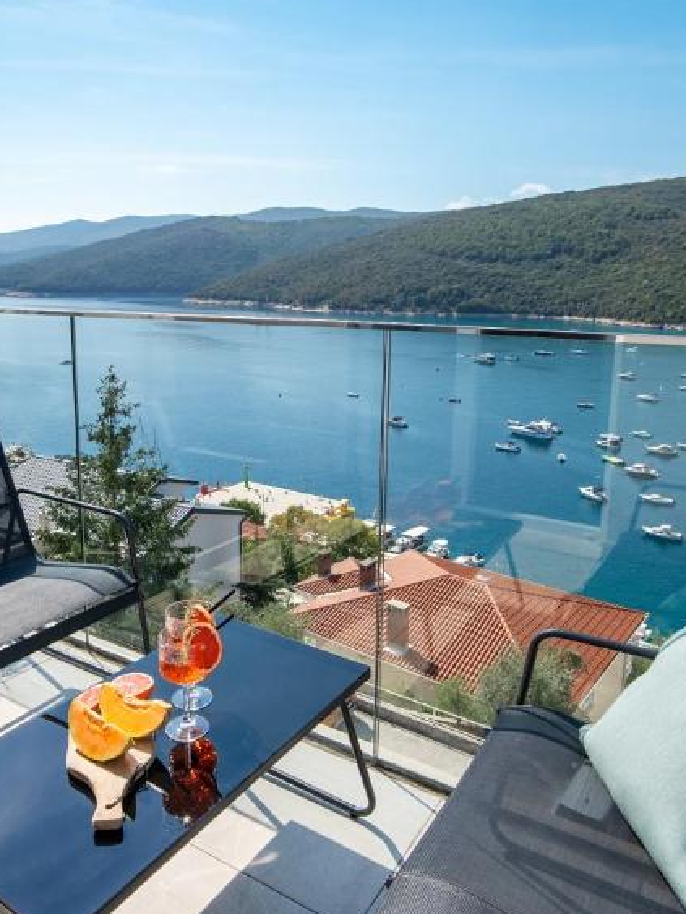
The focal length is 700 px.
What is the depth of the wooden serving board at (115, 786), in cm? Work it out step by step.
Endpoints: (151, 742), (94, 830)
Real span ~ 20.7 cm
Span in the image = sqrt((151 - 94)**2 + (830 - 742)**2) = 105 px
Depth = focal length * real span / span in the image = 700 * 20.7 / 105 = 138.0 cm
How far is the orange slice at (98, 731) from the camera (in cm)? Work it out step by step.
Endpoints: (69, 707), (126, 752)
Real span ~ 14.8 cm
Span in the image = sqrt((126 - 69)**2 + (752 - 707)**2) = 73 px
Depth = focal length * real span / span in the image = 700 * 14.8 / 73 = 141.9 cm
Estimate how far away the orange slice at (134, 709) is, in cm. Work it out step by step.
Endpoints: (98, 703), (164, 723)
Real span ~ 14.9 cm
Span in the image = sqrt((164 - 98)**2 + (723 - 703)**2) = 69 px
Depth = focal length * real span / span in the image = 700 * 14.9 / 69 = 151.2 cm
